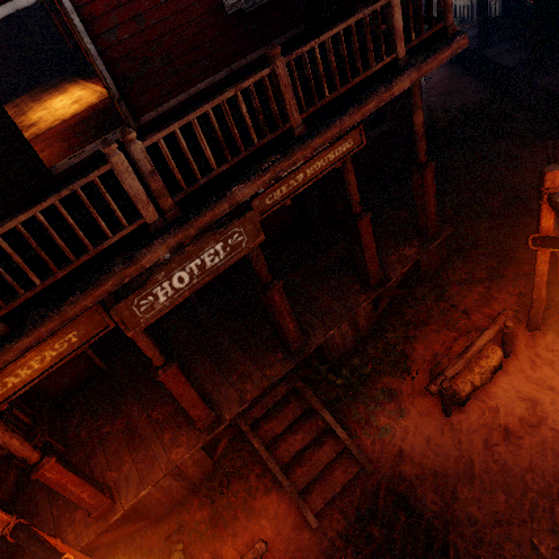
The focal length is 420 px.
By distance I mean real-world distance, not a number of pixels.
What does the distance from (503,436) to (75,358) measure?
7598 mm

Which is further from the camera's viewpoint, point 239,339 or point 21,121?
point 21,121

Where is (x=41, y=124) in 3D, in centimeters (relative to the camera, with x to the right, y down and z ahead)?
(-551, -360, 888)

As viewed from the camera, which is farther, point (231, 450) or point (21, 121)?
point (21, 121)

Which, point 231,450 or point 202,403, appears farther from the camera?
point 231,450

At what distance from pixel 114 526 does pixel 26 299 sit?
4.53 meters

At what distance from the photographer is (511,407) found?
23.8 ft

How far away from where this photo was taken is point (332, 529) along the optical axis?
675 centimetres

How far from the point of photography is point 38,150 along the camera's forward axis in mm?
7604

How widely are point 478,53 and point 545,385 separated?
11353 mm

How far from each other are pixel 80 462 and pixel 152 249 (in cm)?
501

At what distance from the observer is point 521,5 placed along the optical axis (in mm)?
13937

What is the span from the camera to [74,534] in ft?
21.7

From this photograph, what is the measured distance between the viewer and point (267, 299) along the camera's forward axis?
685 cm

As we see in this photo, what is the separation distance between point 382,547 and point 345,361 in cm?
298

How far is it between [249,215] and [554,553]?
5658 mm

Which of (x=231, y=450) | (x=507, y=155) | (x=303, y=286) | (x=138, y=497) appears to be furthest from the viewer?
(x=507, y=155)

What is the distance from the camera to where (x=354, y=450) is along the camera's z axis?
7077 mm

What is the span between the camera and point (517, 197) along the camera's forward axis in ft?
31.6

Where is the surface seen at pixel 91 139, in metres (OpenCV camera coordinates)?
(-3.43, -2.54, 7.09)

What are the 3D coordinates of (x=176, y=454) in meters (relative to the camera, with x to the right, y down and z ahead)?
(-1.71, 2.80, 7.05)

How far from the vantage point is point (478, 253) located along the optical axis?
9.44 metres

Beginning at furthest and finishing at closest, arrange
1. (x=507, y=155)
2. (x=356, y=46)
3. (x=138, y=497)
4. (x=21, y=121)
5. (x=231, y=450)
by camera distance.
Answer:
1. (x=507, y=155)
2. (x=21, y=121)
3. (x=231, y=450)
4. (x=138, y=497)
5. (x=356, y=46)
